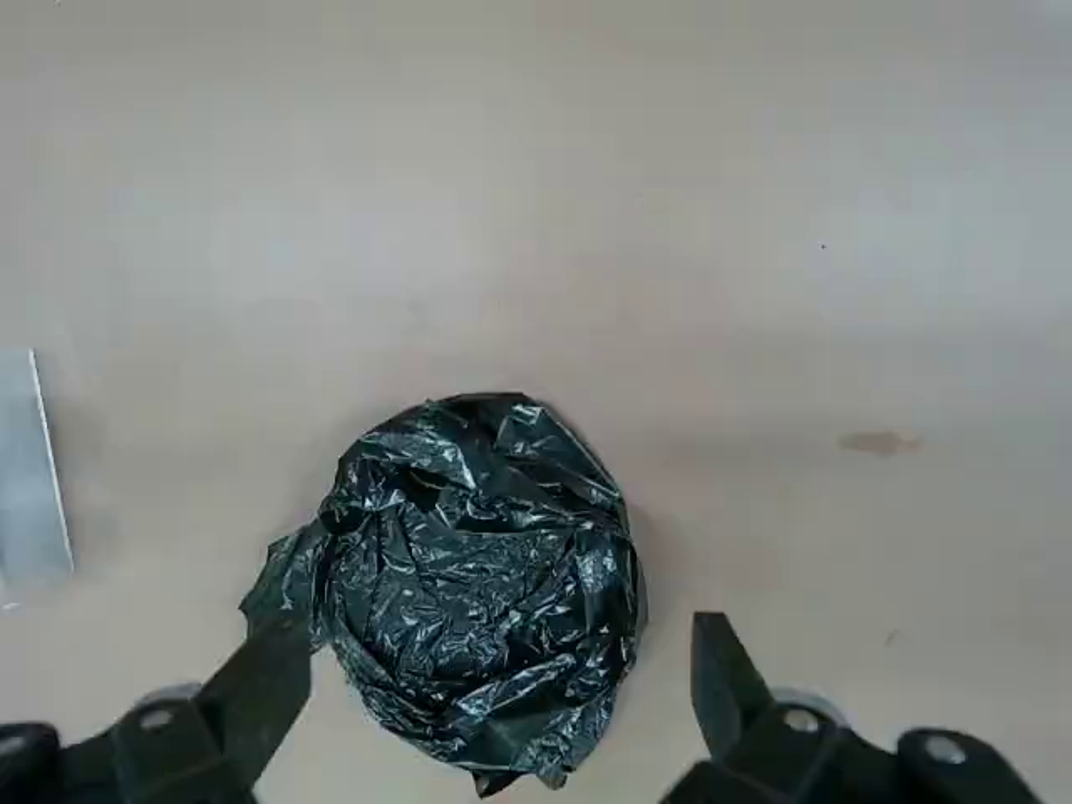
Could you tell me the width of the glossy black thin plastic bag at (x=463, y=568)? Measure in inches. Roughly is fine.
My estimate is 13 inches.
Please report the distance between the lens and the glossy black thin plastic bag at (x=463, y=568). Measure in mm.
The depth is 634 millimetres.
